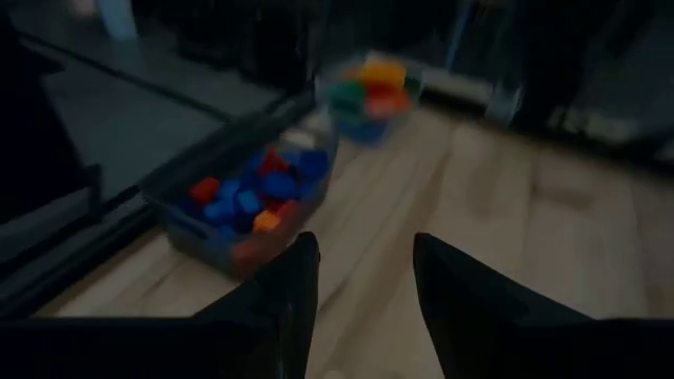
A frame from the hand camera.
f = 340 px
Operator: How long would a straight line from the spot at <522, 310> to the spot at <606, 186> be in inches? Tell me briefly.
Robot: About 24.1 inches apart.
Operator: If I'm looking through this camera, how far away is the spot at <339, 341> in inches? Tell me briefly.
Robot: Around 12.2 inches.
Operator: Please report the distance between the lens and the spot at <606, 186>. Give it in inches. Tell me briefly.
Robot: Maybe 20.9 inches.
